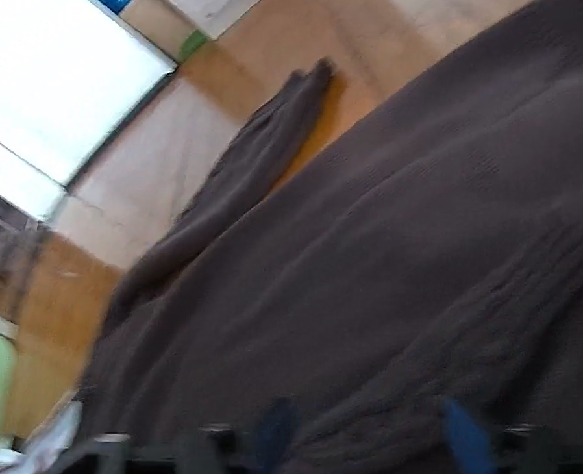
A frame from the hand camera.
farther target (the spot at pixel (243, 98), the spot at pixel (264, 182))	the spot at pixel (243, 98)
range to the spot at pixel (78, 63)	150.3 centimetres
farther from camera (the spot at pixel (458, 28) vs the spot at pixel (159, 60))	the spot at pixel (159, 60)
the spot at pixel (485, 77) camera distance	33.4 centimetres
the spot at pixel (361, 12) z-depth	61.4 centimetres
